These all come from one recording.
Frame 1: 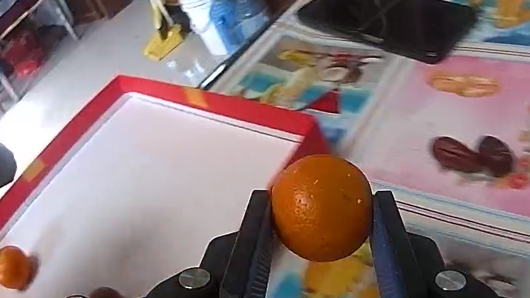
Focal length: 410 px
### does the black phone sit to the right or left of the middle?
right

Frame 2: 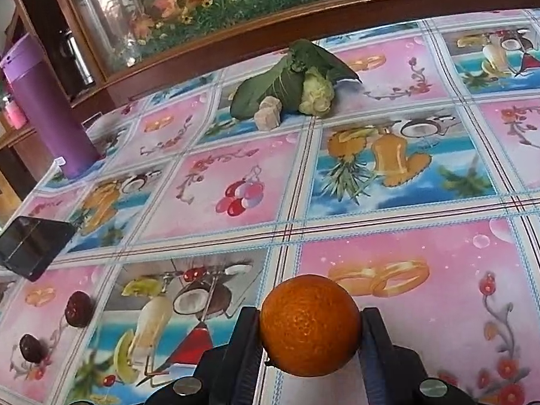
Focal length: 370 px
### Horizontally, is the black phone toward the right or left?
left

